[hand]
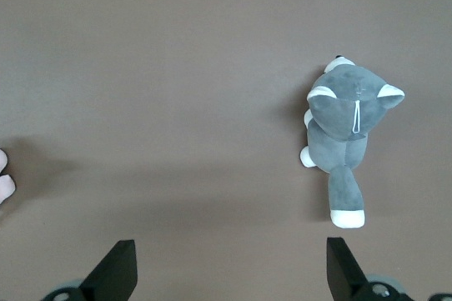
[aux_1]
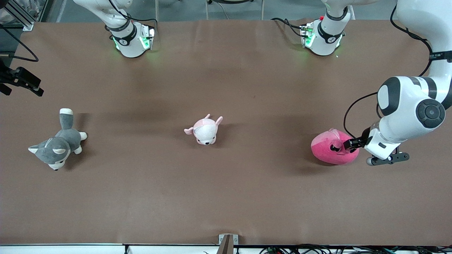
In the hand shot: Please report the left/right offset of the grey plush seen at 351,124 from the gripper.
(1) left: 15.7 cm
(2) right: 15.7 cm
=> 2
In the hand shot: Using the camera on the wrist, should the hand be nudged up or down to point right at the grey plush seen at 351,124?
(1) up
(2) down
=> 1
